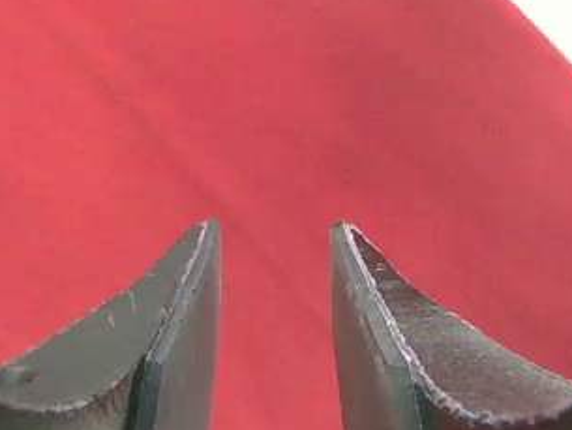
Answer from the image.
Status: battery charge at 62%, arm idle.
What's the distance to the spot at pixel (212, 27) from the camera position in cm? Reply in plain English.
I'd estimate 22.4 centimetres.
distance the spot at pixel (252, 49) and the cloth near (4, 27)
Report lengths in cm. Reply in plain English.
Roughly 8.3 centimetres in a straight line.
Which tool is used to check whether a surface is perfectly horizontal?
A spirit level
How far does the spot at pixel (17, 367) lie from the point of view of this shot in cm? Reply in plain English.
About 7.9 centimetres from the camera.
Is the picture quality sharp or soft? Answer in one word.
Soft
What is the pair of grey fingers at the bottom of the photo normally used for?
They are used for grasping and holding objects.
How far into the scene is the cloth near (4, 27), counting from the camera in cm? Reply in plain English.
About 23.5 centimetres from the camera.
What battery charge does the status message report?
The battery charge is reported as 62%.
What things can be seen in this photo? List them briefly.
Two gripper fingers, red fabric, a white corner
